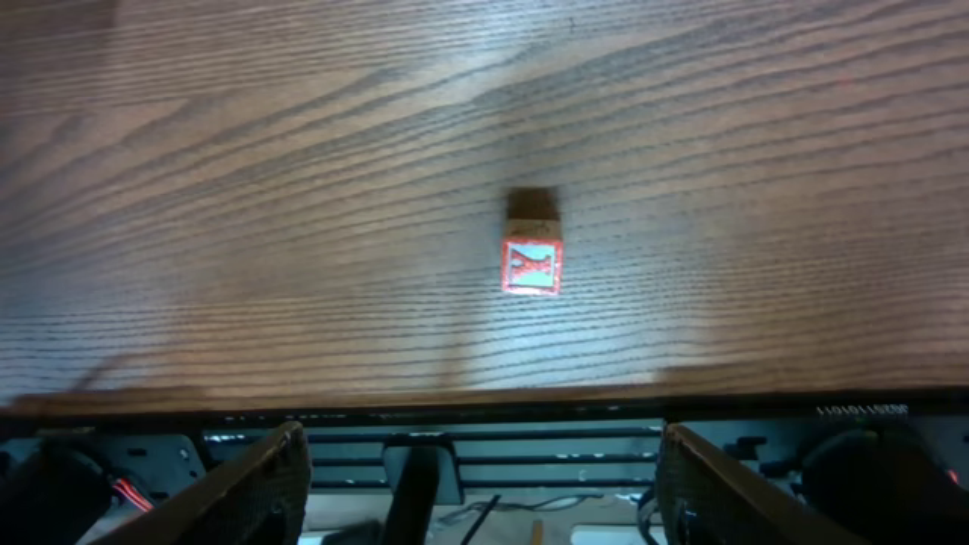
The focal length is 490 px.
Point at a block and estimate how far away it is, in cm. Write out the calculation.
Position in the image: (533, 258)
Edge pixels: (532, 220), (532, 294)
Apparent size = 294 - 220 = 74 px
True size ≈ 3.8 cm
Distance from the camera = focal length · true size / apparent size = 490 · 3.8 / 74 = 25.2 cm
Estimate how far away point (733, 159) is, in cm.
24.0
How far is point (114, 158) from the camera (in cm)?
27.8
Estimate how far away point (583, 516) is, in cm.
33.2
